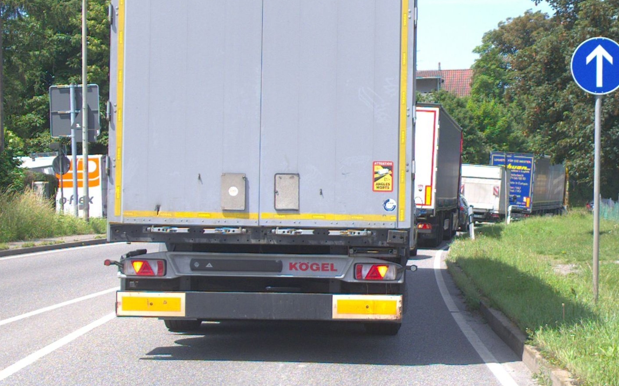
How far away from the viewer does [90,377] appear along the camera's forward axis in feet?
38.3

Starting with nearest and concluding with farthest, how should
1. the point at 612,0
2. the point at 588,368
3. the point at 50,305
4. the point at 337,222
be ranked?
the point at 588,368 < the point at 337,222 < the point at 50,305 < the point at 612,0

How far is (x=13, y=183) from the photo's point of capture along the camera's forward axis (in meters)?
39.0

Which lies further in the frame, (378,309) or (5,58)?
(5,58)

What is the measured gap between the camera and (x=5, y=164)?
37.1 m

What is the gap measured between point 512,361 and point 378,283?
5.09 feet

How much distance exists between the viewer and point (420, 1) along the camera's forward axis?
12363 mm

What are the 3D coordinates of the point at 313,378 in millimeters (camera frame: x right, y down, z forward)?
(35, 1463, 11942)

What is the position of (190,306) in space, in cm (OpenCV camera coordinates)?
(-99, 94, 1253)

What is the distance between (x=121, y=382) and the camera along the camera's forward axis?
11.4m

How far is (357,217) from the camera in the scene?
12.4m

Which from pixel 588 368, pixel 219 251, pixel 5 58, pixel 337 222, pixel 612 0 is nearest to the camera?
pixel 588 368

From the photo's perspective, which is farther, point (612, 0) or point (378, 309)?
point (612, 0)

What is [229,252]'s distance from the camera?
48.8 feet

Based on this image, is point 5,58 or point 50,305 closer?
point 50,305

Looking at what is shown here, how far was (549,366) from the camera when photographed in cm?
1121

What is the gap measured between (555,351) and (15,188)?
92.7 ft

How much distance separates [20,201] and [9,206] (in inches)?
52.5

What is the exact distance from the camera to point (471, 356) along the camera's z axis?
44.5 ft

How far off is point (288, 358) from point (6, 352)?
2.52 m

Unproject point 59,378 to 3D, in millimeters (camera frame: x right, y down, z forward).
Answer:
(-1910, 1408, 11497)

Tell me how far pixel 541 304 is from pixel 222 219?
529 centimetres

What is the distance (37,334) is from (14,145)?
25213mm
